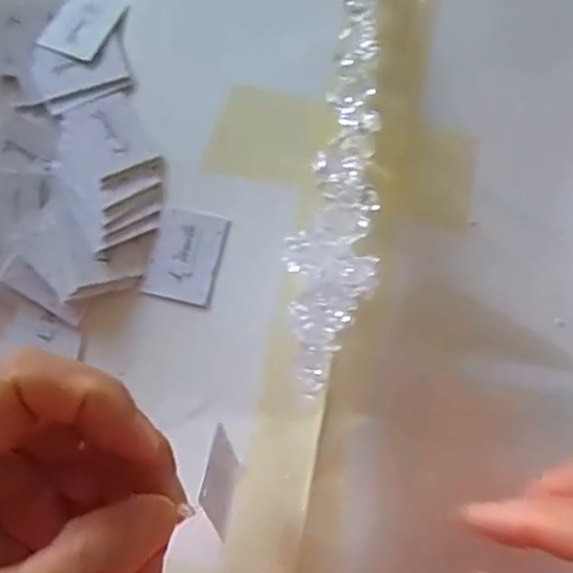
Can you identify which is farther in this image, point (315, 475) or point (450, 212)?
point (450, 212)

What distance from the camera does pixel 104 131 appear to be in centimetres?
33.1

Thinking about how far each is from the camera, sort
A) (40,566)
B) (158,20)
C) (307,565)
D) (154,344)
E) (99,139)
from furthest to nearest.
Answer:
(158,20) > (99,139) > (154,344) > (307,565) > (40,566)

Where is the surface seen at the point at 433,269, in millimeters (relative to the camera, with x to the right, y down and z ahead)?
(62, -7, 301)

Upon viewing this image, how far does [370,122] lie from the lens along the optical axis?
309 mm

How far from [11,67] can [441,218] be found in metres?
0.223

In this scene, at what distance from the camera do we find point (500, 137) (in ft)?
1.068

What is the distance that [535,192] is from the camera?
1.031 feet

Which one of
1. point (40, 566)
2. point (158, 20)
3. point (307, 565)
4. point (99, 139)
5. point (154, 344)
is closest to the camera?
point (40, 566)

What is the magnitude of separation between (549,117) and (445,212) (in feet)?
0.230

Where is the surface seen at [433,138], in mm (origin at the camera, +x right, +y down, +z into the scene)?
(66, -66, 323)

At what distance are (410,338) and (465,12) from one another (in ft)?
0.550

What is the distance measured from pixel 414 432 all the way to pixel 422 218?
9.1 centimetres

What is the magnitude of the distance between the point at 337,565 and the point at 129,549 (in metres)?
0.107

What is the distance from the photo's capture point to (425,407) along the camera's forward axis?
284mm

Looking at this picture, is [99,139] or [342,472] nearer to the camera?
[342,472]

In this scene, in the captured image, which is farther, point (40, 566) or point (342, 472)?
point (342, 472)

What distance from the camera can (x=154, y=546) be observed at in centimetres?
19.3

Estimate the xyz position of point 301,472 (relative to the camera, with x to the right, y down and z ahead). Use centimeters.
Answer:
(0.6, 7.3, 27.4)

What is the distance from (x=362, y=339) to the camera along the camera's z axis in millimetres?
289

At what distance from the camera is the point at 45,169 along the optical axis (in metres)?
0.325

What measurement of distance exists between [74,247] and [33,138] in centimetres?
6.4

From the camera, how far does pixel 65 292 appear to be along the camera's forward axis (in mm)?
303
